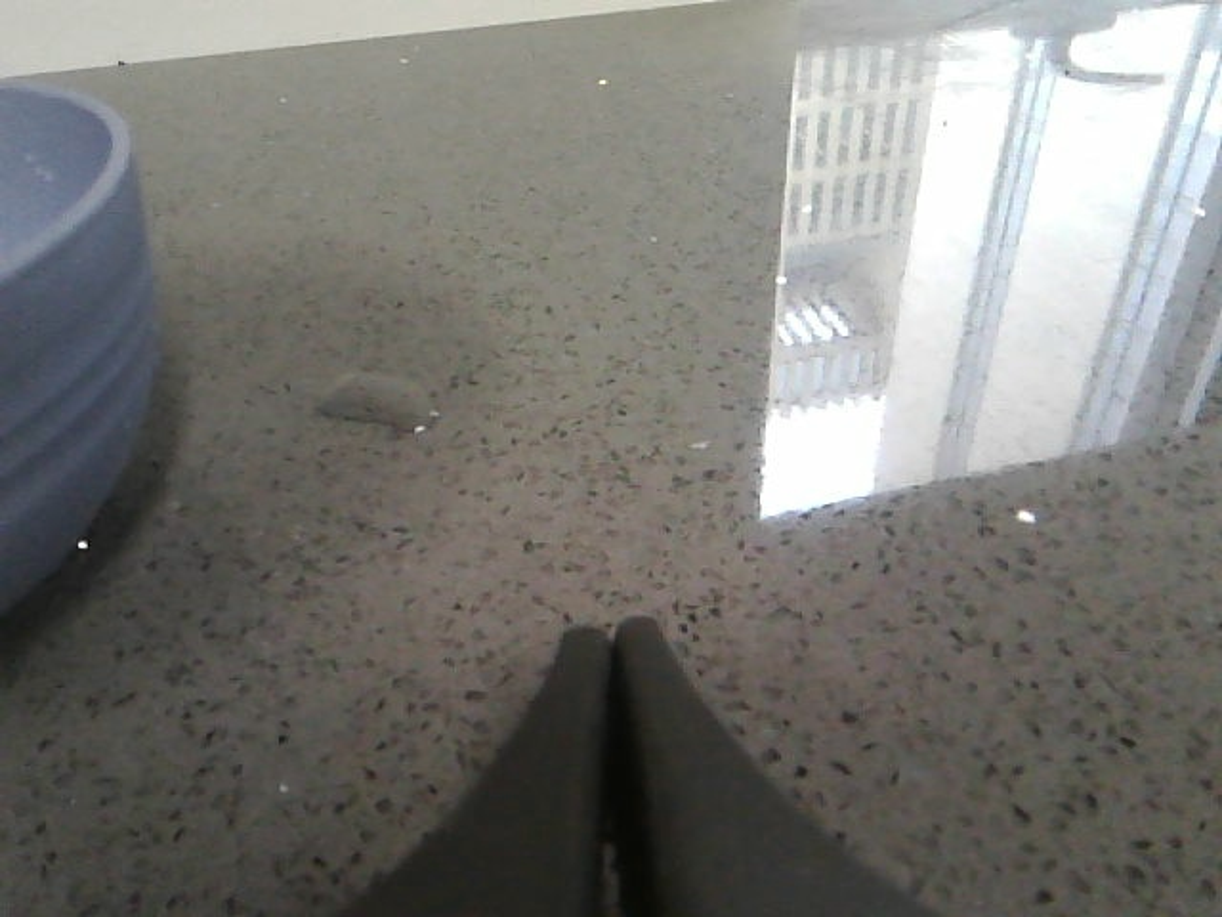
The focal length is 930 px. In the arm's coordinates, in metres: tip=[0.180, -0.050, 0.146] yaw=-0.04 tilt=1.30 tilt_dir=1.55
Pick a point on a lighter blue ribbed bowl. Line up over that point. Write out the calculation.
Lighter blue ribbed bowl: pixel (58, 344)
Where the gripper would land: (640, 842)
Gap right in the image ≈ -0.079 m
Gap up in the image ≈ 0.043 m
Image right, in the arm's axes = (cos(yaw), sin(yaw)) = (cos(-0.04), sin(-0.04)) = (0.999, -0.040)
Image up, in the arm's axes = (-sin(yaw), cos(yaw)) = (0.040, 0.999)
Move = gap right × image right + gap up × image up = -0.079 × (0.999, -0.040) + 0.043 × (0.040, 0.999) = (-0.077, 0.046) m
New position = tip + move = (0.180, -0.050) + (-0.077, 0.046) = (0.103, -0.004) m
Distance to move = √((-0.077)² + 0.046²) = 0.090 m
Already lined up (within 0.02 m)? 0.090 ≥ 0.02, so no
